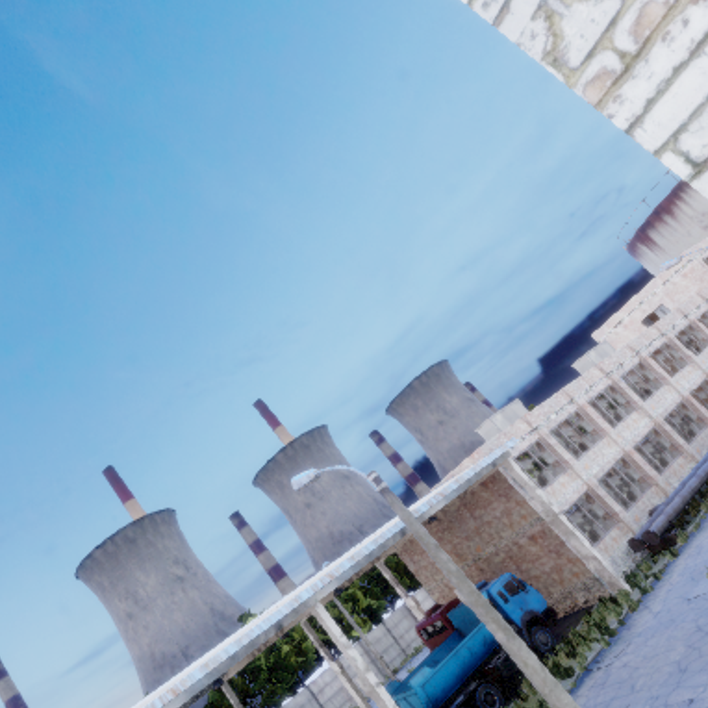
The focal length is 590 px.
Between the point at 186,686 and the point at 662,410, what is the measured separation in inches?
1355

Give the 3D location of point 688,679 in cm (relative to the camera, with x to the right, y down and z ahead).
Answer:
(906, 908, 1672)

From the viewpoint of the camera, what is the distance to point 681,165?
14.2 feet

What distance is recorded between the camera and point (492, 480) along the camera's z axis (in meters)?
30.9

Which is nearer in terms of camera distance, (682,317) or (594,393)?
(594,393)

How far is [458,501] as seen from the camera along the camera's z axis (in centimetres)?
3267

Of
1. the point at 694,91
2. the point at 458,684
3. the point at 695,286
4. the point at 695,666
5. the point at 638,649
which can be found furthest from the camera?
the point at 695,286

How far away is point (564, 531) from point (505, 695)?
7.84 metres

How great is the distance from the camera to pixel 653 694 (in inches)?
674

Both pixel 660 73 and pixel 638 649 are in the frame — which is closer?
pixel 660 73

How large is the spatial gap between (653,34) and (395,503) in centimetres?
974

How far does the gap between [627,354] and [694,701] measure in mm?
29786

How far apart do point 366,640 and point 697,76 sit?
1895 inches

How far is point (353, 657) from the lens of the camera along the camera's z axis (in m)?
19.2

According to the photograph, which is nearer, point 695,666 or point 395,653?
point 695,666

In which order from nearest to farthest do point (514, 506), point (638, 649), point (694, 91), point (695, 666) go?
point (694, 91) → point (695, 666) → point (638, 649) → point (514, 506)

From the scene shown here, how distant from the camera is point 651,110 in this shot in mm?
4350

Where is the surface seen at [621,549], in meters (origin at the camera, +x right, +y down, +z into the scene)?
(12.90, 9.93, 30.47)

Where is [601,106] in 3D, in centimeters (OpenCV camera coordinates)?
(155, -154, 452)

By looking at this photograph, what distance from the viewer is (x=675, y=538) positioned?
29.3 meters

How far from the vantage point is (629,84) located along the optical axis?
14.4 ft

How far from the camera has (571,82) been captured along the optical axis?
460 centimetres

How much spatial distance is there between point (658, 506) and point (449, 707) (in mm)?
16432
